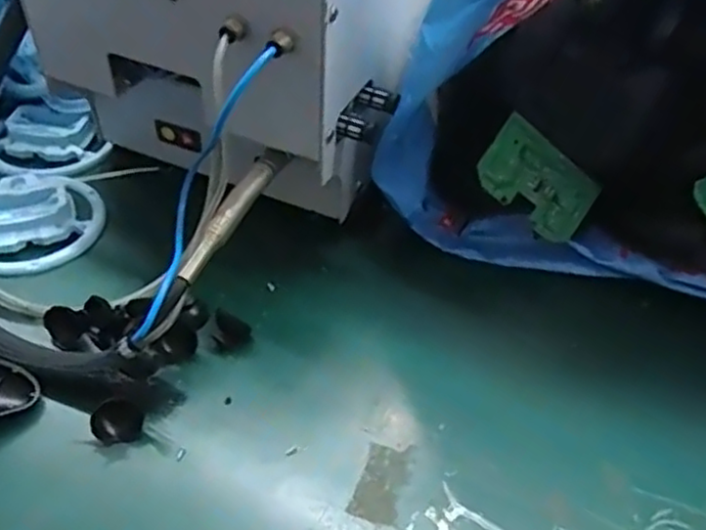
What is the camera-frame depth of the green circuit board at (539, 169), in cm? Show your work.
Opposite edges: (491, 143), (583, 218)
Actual size across the line of sight ≈ 8.3 cm
Size in the image = sqrt((583 - 491)^2 + (218 - 143)^2) = 119 px
Focal length ≈ 670 px
Distance = focal length * actual size / size in the image = 670 * 8.3 / 119 = 46.7 cm
